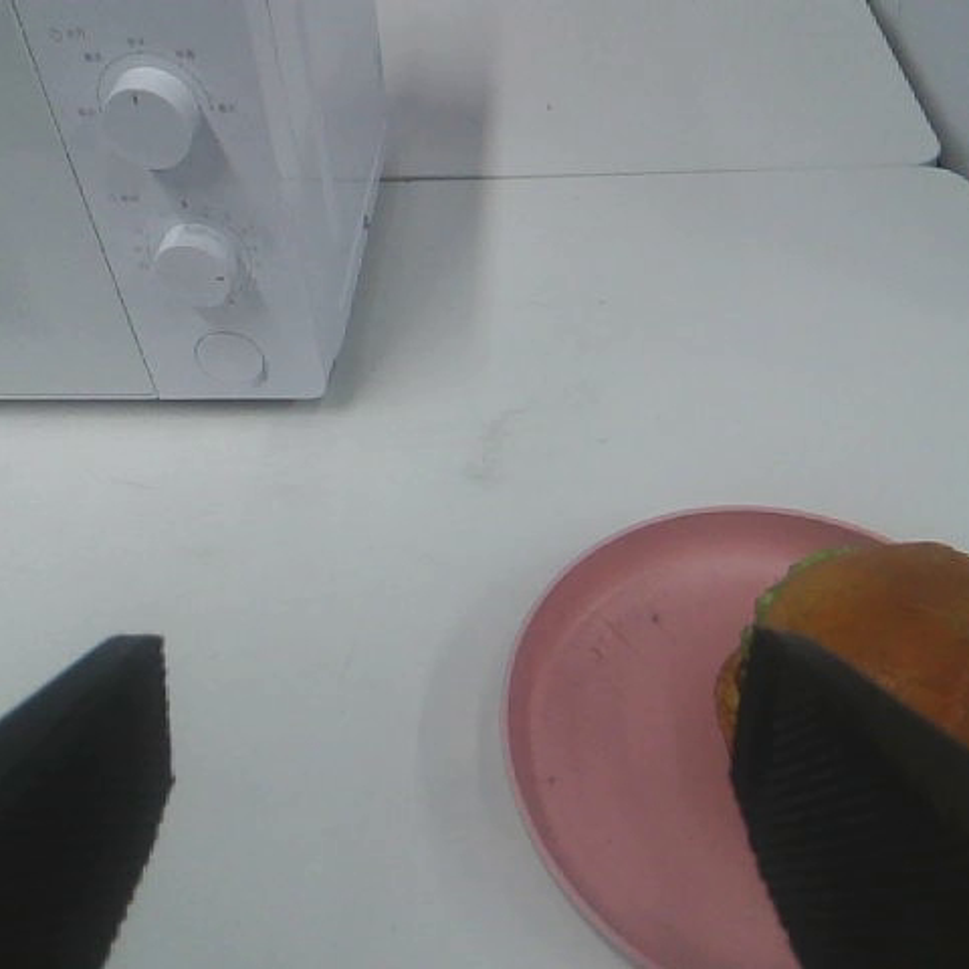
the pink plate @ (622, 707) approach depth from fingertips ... 10 inches
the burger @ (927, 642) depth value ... 12 inches
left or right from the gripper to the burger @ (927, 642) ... Right
